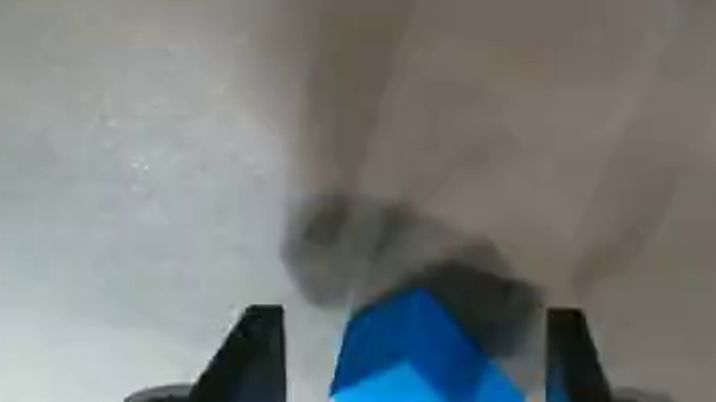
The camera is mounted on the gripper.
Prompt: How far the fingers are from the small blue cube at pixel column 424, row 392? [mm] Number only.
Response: 15

